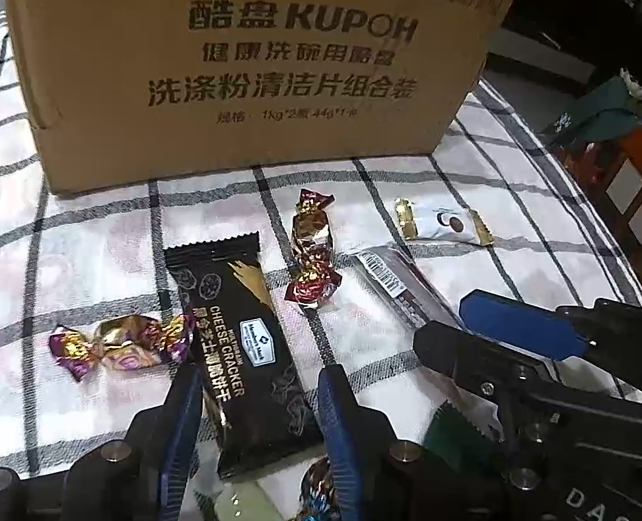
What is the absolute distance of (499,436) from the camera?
0.156 metres

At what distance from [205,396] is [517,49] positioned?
2912 mm

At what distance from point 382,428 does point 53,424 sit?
113mm

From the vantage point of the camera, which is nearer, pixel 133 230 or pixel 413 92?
pixel 133 230

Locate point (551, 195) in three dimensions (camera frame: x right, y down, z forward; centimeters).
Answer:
(18.7, -5.2, 28.6)

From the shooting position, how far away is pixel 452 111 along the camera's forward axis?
0.227m

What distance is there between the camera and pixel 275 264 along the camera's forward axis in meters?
0.179

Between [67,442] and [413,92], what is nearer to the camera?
[67,442]

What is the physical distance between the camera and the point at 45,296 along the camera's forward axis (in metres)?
0.139

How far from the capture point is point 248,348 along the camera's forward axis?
0.467 ft

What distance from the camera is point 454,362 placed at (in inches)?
5.33

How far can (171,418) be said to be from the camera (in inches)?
3.29

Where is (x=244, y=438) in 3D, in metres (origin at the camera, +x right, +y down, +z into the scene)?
(-0.024, 0.059, 0.123)

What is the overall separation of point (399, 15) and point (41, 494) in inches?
8.07

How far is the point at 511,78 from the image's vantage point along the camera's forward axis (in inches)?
97.35

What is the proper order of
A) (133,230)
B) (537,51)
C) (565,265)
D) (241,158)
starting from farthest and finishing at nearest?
(537,51)
(565,265)
(241,158)
(133,230)

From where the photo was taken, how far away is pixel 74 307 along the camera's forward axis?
141 millimetres

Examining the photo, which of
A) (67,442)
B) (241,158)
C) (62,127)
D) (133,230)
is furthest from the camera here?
(241,158)

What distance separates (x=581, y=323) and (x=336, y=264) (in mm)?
114

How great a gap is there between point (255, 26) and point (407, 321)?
0.137 metres

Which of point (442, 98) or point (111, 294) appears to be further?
point (442, 98)

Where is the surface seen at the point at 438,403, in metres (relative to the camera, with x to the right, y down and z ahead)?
(0.051, 0.060, 0.161)

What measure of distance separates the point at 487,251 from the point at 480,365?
114mm
